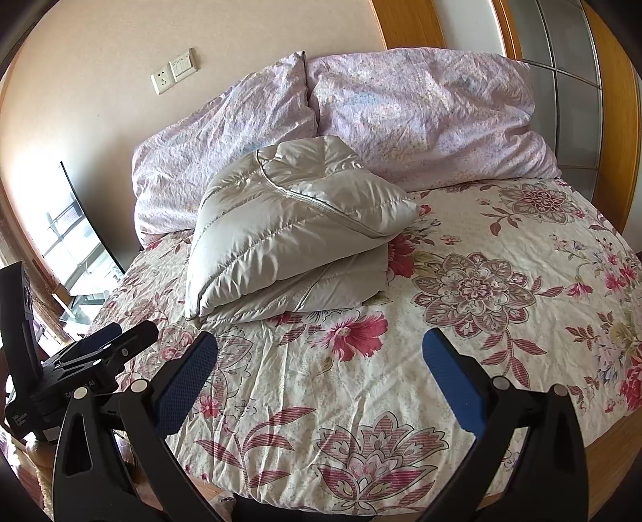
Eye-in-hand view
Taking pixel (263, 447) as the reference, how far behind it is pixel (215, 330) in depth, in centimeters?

about 13.0 cm

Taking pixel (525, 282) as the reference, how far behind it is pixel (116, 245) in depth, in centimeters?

about 75.6 cm

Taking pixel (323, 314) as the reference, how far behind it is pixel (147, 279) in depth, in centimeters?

about 19.6 cm

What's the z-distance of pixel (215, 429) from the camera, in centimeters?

about 19.3 cm

